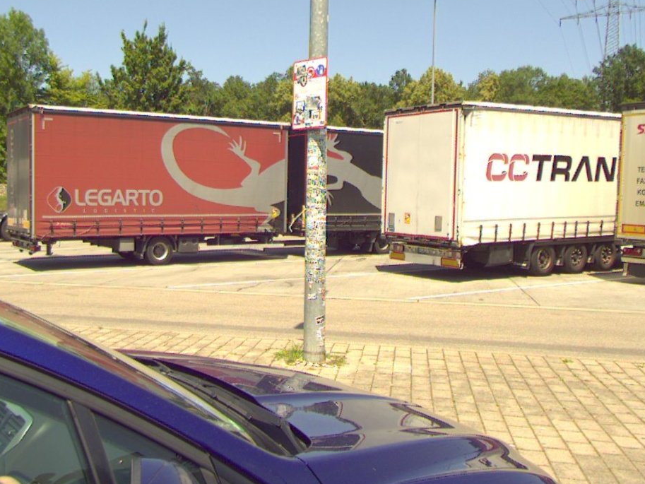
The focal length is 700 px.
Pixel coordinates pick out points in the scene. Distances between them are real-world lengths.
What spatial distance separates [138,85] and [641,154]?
108 feet

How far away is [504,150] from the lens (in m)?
17.3

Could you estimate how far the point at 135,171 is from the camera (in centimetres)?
1818

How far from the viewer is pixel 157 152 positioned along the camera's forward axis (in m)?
18.5

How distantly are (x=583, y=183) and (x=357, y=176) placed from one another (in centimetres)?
675

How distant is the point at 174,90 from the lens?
43.1m

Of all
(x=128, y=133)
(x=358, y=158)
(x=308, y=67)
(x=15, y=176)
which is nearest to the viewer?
(x=308, y=67)

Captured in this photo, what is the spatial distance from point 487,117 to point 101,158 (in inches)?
377

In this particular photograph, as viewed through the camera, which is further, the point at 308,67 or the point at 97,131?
the point at 97,131

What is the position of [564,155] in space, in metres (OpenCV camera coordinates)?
(6.06, -2.13, 18.75)

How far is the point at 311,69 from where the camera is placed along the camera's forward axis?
6464 mm

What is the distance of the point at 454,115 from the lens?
16333 mm

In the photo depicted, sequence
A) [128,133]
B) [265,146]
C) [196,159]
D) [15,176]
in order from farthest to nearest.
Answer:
[265,146] → [196,159] → [128,133] → [15,176]

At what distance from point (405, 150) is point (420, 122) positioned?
758 millimetres

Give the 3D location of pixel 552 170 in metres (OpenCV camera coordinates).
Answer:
(5.70, -1.75, 18.51)

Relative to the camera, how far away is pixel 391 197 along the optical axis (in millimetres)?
18035

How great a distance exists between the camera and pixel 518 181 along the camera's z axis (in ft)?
58.3

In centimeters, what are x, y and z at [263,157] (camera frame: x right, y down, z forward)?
(-180, -242, 2065)

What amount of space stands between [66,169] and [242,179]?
530 cm

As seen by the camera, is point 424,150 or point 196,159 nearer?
point 424,150

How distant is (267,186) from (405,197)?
4.86 metres

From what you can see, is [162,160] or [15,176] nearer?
[15,176]

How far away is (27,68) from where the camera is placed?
127 feet
